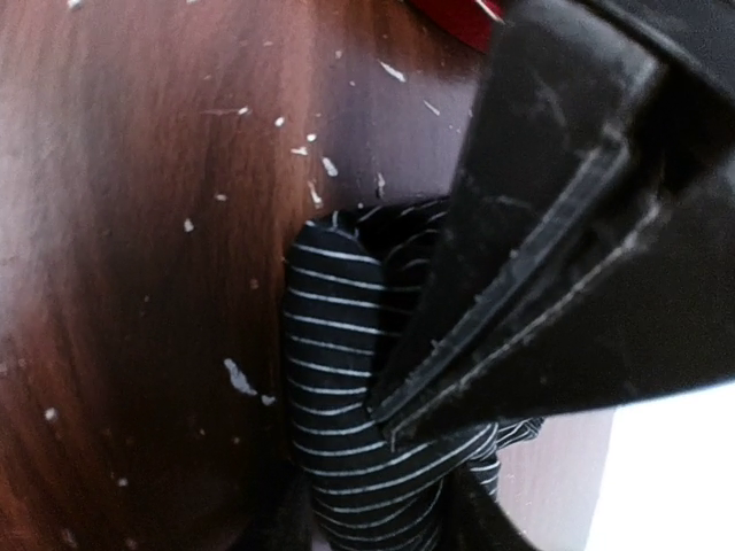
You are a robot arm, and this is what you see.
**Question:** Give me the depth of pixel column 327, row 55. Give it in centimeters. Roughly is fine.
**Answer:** 10 cm.

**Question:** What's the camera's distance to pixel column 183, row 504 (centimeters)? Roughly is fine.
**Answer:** 7 cm.

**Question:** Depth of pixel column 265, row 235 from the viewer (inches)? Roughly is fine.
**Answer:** 3 in.

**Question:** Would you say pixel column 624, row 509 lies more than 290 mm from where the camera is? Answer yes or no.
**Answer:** Yes.

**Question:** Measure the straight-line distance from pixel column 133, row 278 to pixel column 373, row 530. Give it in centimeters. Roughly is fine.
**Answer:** 7 cm.

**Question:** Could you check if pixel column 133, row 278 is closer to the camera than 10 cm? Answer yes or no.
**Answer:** Yes.

